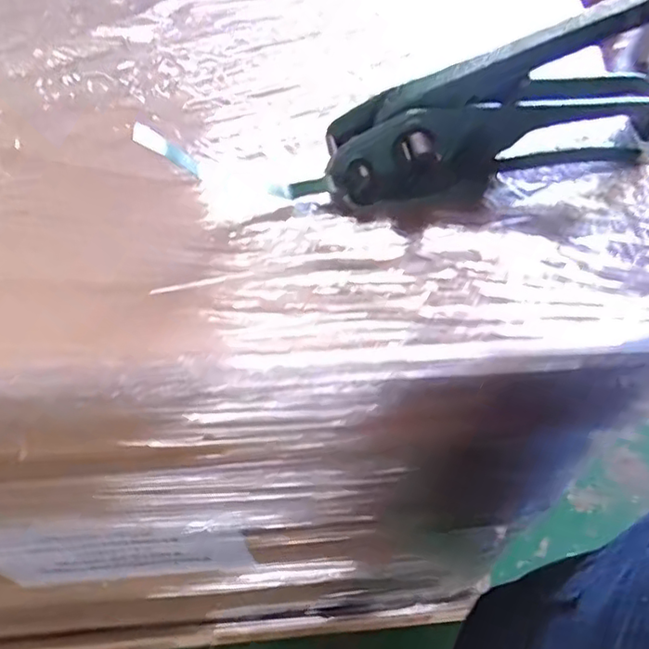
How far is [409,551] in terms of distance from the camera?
76.4 cm

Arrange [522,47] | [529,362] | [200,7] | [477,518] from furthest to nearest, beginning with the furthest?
[477,518] > [200,7] > [522,47] > [529,362]

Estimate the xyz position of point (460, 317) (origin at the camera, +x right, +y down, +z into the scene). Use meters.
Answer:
(0.089, -0.004, 0.404)

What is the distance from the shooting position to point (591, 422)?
0.448m

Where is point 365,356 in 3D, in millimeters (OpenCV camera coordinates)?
(26, 20, 388)

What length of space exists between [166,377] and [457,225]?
0.759 ft

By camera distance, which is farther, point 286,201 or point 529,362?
point 286,201

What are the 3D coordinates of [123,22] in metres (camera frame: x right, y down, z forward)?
(-0.188, -0.281, 0.602)

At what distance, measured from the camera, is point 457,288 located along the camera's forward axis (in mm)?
417

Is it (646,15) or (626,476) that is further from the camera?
(626,476)

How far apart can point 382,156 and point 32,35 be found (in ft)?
1.200

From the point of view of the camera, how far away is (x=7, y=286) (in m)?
0.432

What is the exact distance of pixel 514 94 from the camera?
45.3 centimetres

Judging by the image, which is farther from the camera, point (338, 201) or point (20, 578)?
point (20, 578)

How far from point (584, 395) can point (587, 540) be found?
1078mm

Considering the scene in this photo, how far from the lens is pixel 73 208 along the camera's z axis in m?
0.475

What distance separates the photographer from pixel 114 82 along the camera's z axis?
54.6cm

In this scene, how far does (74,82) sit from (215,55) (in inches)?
4.86

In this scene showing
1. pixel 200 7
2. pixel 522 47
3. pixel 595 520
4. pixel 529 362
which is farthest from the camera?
pixel 595 520

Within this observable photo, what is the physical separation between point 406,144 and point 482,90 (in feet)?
0.216

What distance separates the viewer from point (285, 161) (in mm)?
498

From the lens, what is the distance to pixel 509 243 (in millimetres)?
439

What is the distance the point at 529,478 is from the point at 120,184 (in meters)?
0.432
